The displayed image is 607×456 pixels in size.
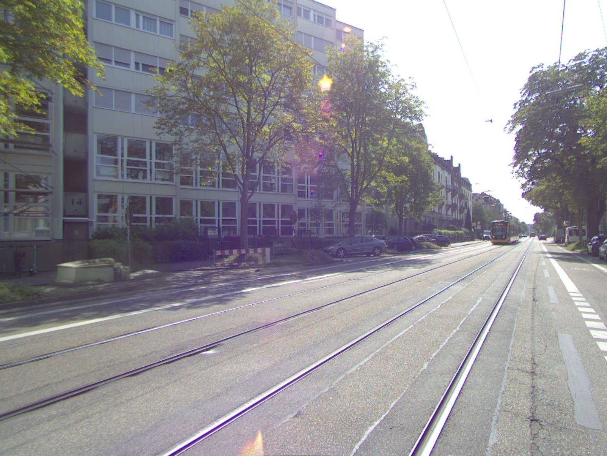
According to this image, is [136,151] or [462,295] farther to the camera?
[136,151]

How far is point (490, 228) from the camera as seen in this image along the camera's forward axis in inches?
2250

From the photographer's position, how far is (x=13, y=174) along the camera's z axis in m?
16.5

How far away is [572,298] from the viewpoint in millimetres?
8079

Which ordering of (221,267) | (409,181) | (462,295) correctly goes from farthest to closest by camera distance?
(409,181)
(221,267)
(462,295)

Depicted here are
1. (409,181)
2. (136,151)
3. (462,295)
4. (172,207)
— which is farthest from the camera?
(409,181)

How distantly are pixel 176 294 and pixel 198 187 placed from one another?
21.8 metres

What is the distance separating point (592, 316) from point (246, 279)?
28.1ft

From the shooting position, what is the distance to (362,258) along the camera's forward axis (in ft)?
72.4

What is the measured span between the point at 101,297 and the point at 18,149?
12350mm

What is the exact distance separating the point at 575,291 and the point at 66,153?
2771cm

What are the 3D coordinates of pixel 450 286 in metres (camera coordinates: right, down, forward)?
(3.94, 1.50, 10.02)

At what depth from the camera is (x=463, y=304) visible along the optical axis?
7.45 metres

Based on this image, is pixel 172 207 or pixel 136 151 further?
pixel 136 151

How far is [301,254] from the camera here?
1886cm

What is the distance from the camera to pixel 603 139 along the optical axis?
16.7m

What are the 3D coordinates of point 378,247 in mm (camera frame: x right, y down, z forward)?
(5455, 1385, 27063)

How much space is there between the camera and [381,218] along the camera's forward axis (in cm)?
4749

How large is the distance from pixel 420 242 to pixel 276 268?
29097 mm

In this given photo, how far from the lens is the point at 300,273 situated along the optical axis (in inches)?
523

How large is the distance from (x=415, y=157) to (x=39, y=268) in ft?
108

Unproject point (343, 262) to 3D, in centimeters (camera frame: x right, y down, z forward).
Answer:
(201, 168, 1884)

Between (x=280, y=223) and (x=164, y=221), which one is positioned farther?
(x=280, y=223)
